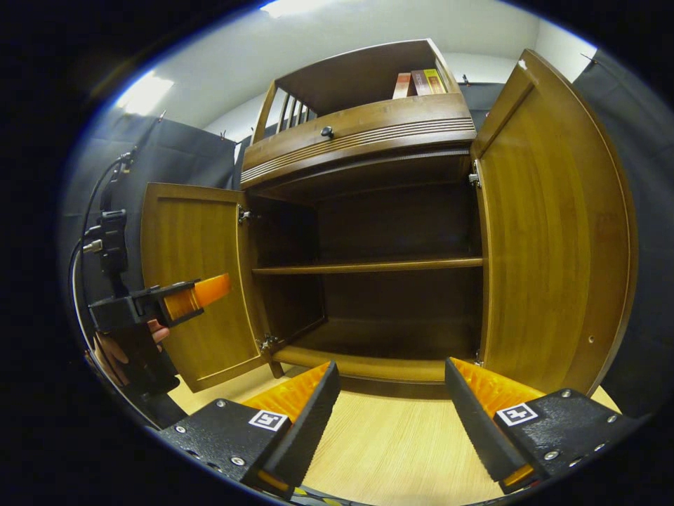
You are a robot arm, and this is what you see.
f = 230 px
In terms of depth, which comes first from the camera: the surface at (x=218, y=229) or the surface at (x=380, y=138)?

The surface at (x=380, y=138).

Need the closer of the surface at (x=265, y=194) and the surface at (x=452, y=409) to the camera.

The surface at (x=452, y=409).

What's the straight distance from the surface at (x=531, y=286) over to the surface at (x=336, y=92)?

~41 inches.

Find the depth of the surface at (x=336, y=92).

~29 inches.

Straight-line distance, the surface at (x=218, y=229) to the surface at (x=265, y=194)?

~7 inches.

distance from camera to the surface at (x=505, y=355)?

~8 inches.

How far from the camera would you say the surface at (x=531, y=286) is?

~6 inches.

